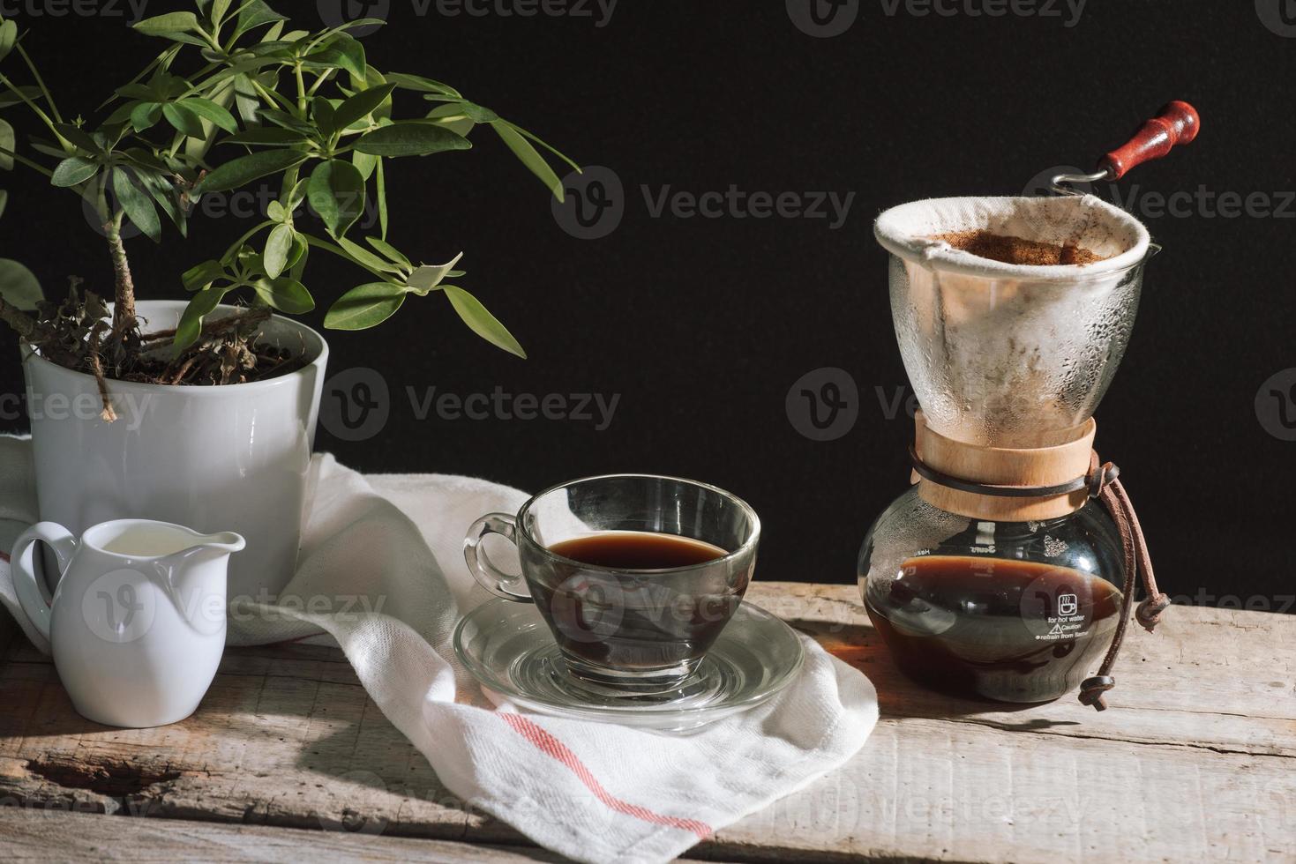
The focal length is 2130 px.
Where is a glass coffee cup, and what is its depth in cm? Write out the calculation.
Pixel: (627, 573)
Edge pixels: (464, 557), (746, 583)
Size in pixels = √((746 - 464)² + (583 - 557)²) = 283 px
Actual size ≈ 11.8 cm
Distance from the camera = focal length · actual size / size in pixels = 2130 · 11.8 / 283 = 88.8 cm
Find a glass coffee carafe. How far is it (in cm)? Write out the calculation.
Pixel: (998, 403)
Edge pixels: (986, 695), (1022, 201)
Size in pixels = √((1022 - 986)² + (695 - 201)²) = 495 px
Actual size ≈ 20.7 cm
Distance from the camera = focal length · actual size / size in pixels = 2130 · 20.7 / 495 = 89.1 cm
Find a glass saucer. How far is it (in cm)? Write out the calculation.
Pixel: (555, 693)
Edge pixels: (459, 659), (793, 678)
Size in pixels = √((793 - 459)² + (678 - 659)²) = 335 px
Actual size ≈ 14.3 cm
Distance from the camera = focal length · actual size / size in pixels = 2130 · 14.3 / 335 = 90.9 cm
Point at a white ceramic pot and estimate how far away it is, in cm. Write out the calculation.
Pixel: (184, 451)
Edge pixels: (31, 430), (309, 466)
Size in pixels = √((309 - 31)² + (466 - 430)²) = 280 px
Actual size ≈ 11.8 cm
Distance from the camera = focal length · actual size / size in pixels = 2130 · 11.8 / 280 = 89.8 cm
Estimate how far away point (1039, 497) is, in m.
0.89
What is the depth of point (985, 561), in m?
0.90
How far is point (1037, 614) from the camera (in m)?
0.88
